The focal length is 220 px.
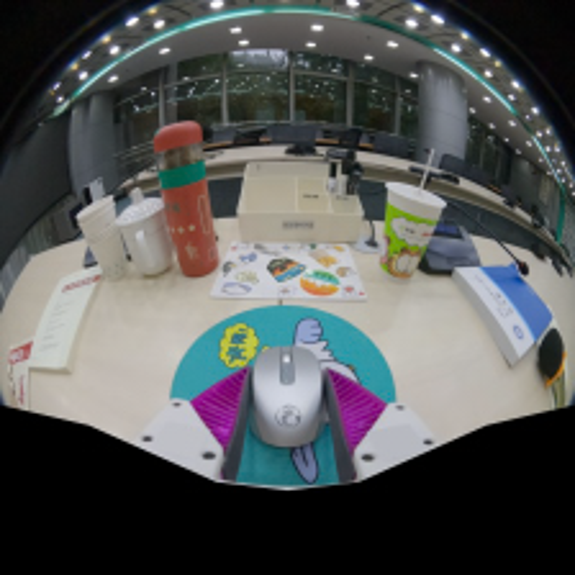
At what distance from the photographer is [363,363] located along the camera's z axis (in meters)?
0.211

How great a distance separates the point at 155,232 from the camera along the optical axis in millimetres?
279

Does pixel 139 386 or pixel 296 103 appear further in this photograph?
pixel 296 103

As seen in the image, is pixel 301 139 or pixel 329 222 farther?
pixel 301 139

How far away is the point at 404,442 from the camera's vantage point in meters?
0.066

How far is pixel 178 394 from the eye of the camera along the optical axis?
18.0 cm

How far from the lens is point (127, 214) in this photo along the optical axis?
257 millimetres

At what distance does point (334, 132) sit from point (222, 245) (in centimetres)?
491.7

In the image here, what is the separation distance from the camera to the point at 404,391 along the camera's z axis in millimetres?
185

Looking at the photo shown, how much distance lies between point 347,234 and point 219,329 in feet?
0.895

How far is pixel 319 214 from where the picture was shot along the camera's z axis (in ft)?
1.184

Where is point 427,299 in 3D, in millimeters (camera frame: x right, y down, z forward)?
(207, 18, 288)

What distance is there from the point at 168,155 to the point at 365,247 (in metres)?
0.350

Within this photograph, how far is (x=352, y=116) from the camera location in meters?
3.759

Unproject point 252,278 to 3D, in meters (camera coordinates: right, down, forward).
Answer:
(-0.050, -0.012, 0.317)

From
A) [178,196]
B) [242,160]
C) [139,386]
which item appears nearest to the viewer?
[139,386]

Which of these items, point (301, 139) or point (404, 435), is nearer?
point (404, 435)

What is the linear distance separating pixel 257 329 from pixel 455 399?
24.1cm

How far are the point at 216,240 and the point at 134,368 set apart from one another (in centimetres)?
27.8

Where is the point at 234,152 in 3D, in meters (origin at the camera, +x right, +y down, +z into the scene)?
(-0.421, -1.064, 1.519)

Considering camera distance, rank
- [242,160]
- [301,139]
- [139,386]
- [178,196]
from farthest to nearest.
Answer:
[301,139]
[242,160]
[178,196]
[139,386]

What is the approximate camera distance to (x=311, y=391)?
0.142 meters

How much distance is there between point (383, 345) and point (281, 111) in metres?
5.023
